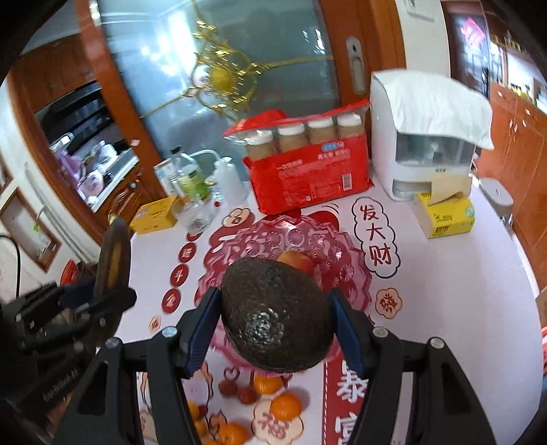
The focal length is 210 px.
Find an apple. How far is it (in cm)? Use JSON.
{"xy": [299, 260], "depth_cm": 33.7}
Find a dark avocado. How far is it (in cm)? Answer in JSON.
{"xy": [276, 313], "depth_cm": 8.9}
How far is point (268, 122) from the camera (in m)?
0.385
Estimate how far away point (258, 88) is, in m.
0.451
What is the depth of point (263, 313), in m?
0.090
